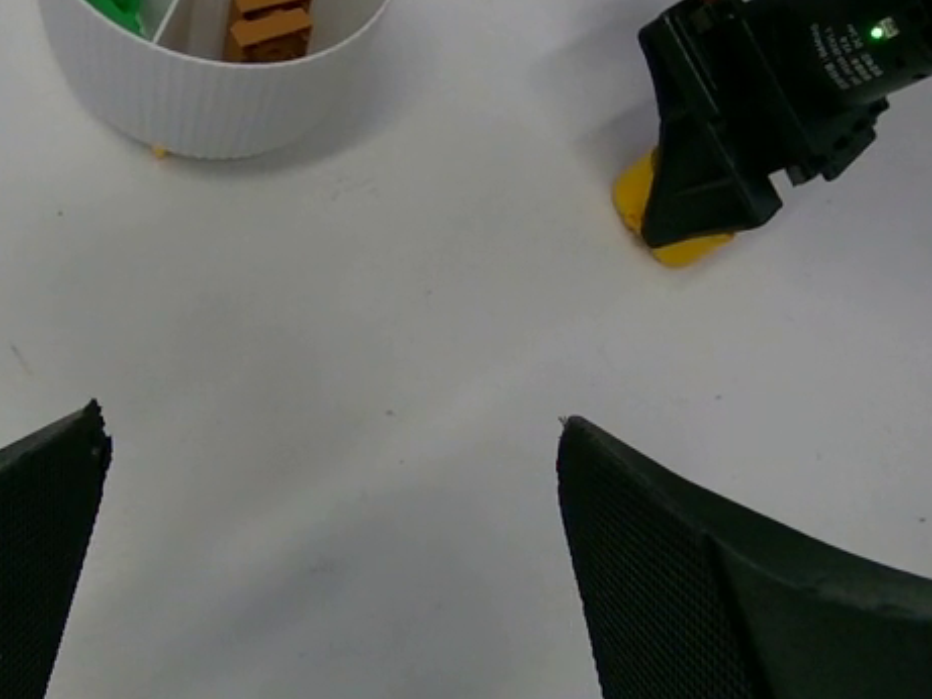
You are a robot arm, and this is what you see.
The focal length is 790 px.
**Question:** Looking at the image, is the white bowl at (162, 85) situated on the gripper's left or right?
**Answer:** left

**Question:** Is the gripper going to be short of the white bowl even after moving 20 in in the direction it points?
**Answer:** No.

